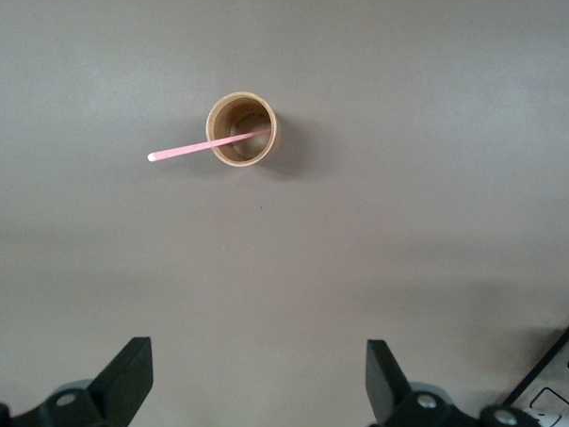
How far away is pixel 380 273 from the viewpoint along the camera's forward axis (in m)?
0.557

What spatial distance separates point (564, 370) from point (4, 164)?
927mm

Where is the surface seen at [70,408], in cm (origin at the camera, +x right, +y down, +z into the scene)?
(-6.0, 5.5, 10.2)

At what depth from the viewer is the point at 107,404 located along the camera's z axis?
0.114m

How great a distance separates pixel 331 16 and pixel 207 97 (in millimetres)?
203

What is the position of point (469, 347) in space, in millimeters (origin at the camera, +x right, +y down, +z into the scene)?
(295, 213, 573)

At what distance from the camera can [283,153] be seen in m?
0.531

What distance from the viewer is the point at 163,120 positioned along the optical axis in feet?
1.733

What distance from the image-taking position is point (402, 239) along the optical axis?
54.6cm

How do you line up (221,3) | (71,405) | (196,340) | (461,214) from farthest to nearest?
(196,340) > (461,214) > (221,3) > (71,405)

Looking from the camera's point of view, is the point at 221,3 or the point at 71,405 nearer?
the point at 71,405

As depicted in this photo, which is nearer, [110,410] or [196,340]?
[110,410]

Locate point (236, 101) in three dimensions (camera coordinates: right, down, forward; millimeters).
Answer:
(-55, -129, 420)

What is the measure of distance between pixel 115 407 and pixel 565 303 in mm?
659

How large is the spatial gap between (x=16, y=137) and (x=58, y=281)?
0.229m

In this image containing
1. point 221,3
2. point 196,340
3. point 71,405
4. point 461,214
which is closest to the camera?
point 71,405

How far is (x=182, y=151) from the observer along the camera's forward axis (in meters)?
0.373

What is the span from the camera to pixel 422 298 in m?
0.562

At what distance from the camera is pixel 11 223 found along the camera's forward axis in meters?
0.567

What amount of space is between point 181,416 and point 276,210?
39.4 centimetres

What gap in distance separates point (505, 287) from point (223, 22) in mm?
569

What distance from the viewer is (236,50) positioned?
0.507 m

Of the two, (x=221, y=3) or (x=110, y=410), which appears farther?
(x=221, y=3)
